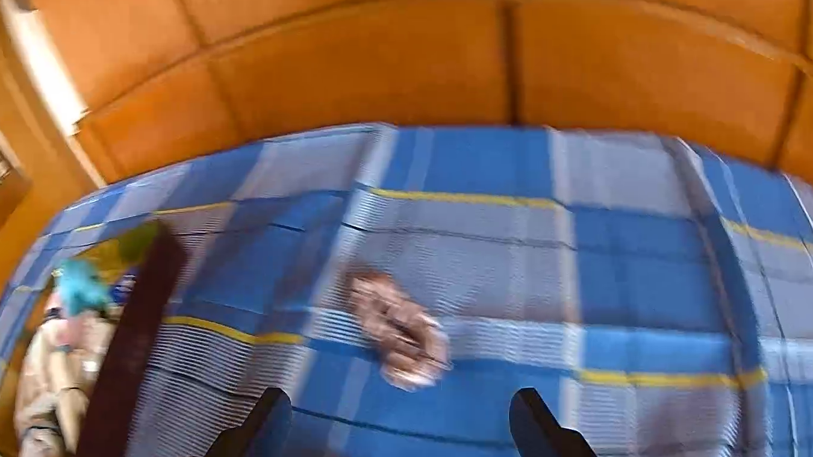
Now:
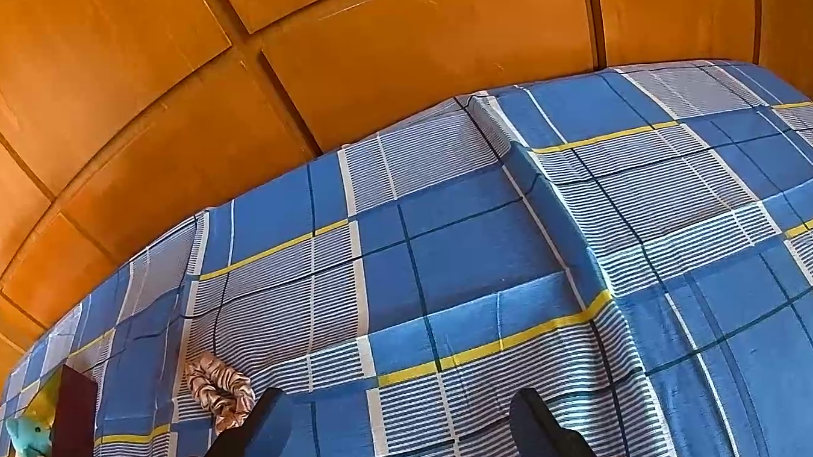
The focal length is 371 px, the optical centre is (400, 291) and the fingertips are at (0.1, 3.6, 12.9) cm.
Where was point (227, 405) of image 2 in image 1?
[407, 343]
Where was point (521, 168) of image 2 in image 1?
[716, 234]
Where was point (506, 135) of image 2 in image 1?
[708, 196]
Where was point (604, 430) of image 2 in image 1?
out of view
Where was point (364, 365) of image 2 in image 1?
[565, 353]
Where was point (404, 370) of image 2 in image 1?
[601, 372]
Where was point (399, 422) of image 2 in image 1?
[591, 418]
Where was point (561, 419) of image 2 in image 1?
out of view
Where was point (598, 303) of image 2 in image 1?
[754, 379]
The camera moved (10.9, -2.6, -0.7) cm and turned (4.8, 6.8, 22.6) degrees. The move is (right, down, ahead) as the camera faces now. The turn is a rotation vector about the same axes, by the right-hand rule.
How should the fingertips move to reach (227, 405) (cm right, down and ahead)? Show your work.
Same point in image 1: (407, 343)
Lens distortion: too large to triangulate
Depth ≈ 22.1 cm
Right of the camera ≈ -11.6 cm
Down from the camera ≈ 7.6 cm
Offset = (right, down, depth) − fingertips = (-11.6, 7.6, 22.1) − (0.1, 3.6, 12.9) = (-11.7, 4.0, 9.2) cm
Would the fingertips close on that exact spot? no
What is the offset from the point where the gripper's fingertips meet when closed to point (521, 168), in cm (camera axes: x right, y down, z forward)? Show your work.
Same point in image 1: (716, 234)
Lens distortion: too large to triangulate
Depth ≈ 26.5 cm
Right of the camera ≈ 9.3 cm
Down from the camera ≈ -9.5 cm
Offset = (right, down, depth) − fingertips = (9.3, -9.5, 26.5) − (0.1, 3.6, 12.9) = (9.2, -13.1, 13.6) cm
Would the fingertips close on that exact spot? no
